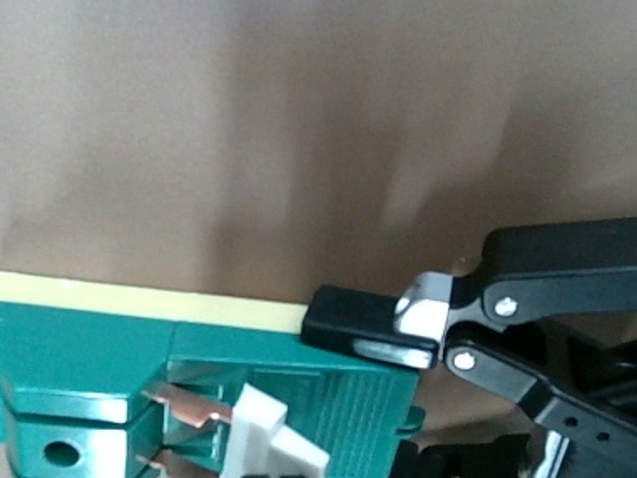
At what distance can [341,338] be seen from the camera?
16.9 cm

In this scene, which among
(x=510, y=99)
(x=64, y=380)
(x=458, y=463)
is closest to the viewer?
(x=64, y=380)

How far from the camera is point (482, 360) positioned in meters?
0.158

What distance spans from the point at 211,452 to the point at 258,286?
48 millimetres

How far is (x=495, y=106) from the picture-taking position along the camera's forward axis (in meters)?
0.170

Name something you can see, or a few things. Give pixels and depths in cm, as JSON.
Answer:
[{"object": "white lever", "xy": [271, 440], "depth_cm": 15.1}]

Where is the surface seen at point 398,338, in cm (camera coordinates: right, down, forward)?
(2.1, 2.6, 16.7)

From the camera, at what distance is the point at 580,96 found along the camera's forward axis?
0.560ft

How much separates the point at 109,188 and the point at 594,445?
141 millimetres

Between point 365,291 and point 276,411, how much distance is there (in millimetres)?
45

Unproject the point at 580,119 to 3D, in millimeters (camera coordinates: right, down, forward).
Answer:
(69, -31, 173)

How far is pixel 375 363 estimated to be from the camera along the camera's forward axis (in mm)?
172

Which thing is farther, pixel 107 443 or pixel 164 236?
pixel 164 236

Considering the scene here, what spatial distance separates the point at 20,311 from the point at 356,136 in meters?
0.099

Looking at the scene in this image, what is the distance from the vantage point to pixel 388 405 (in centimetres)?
17.5

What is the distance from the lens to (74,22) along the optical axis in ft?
0.506

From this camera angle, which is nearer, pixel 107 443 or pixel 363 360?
pixel 107 443

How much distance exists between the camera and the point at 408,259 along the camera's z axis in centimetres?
18.8
